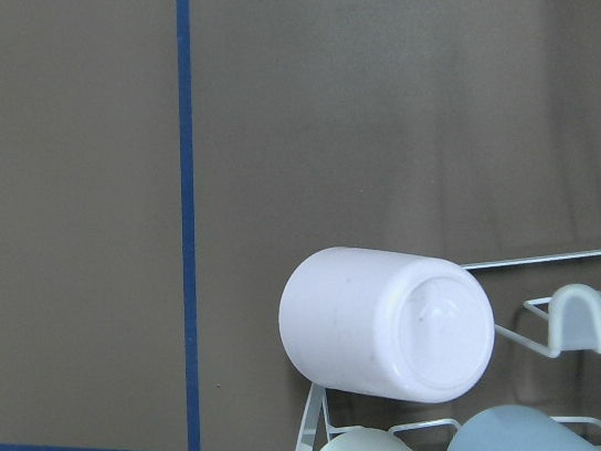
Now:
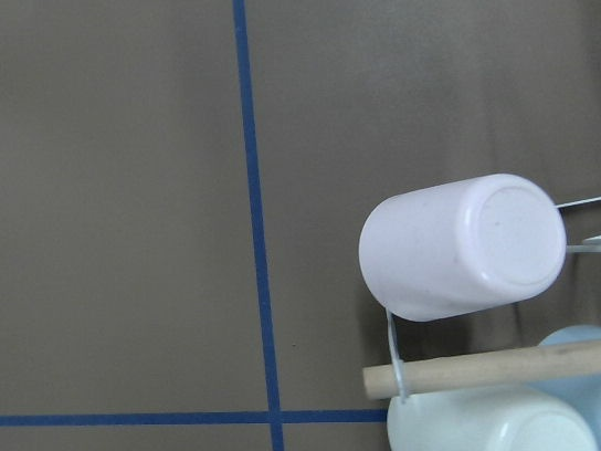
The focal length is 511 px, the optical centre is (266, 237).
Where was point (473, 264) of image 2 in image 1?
[390, 363]
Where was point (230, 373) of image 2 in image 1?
[150, 410]
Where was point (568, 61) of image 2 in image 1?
[527, 108]
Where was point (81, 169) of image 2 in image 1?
[0, 176]
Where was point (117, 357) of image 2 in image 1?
[30, 384]
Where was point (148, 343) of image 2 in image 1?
[64, 371]
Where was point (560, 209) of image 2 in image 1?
[505, 266]
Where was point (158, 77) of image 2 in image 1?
[90, 82]
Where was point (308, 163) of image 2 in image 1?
[247, 192]
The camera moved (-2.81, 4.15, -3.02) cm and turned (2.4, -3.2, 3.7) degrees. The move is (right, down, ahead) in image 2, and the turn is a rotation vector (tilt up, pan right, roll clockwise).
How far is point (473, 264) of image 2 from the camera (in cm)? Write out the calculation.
Same point in image 1: (390, 363)
Lens distortion: small
Without the rotation = (390, 363) rotated by (-2.4, 3.2, -3.7) degrees = (431, 379)
Shift in y = 379 - 264 = 115 px
Pixels from centre = 379 - 237 = 142 px
Depth = (focal length × move down - pixels from centre × move ahead) / shift = (511 × 4.15 - 142 × (-3.02)) / 115 = (2120.65 - (-428.84)) / 115 = 2549.49 / 115 = 22.2 cm
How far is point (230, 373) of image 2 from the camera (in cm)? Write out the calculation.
Same point in image 1: (150, 410)
Lens distortion: small
Without the rotation = (150, 410) rotated by (-2.4, 3.2, -3.7) degrees = (190, 439)
Shift in y = 439 - 373 = 66 px
Pixels from centre = 439 - 237 = 202 px
Depth = (focal length × move down - pixels from centre × move ahead) / shift = (511 × 4.15 - 202 × (-3.02)) / 66 = (2120.65 - (-610.04)) / 66 = 2730.69 / 66 = 41.4 cm
